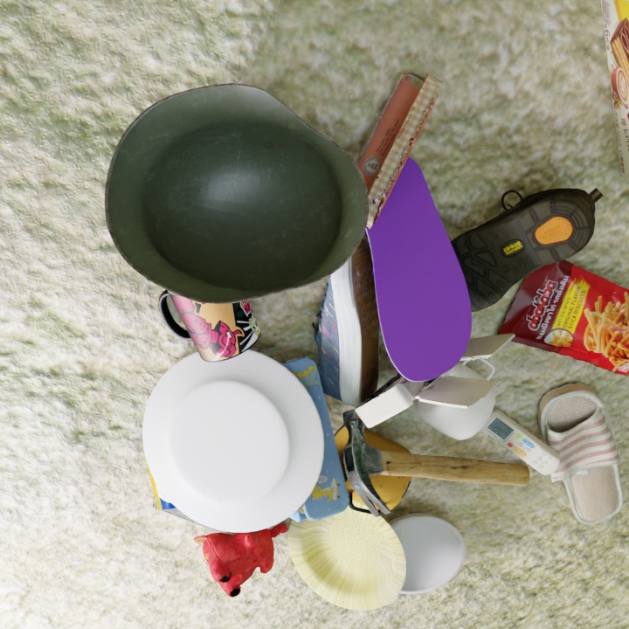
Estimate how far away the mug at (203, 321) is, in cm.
98.4
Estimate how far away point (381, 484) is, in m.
1.050
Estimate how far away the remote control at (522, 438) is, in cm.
114.5
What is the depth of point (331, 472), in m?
1.012
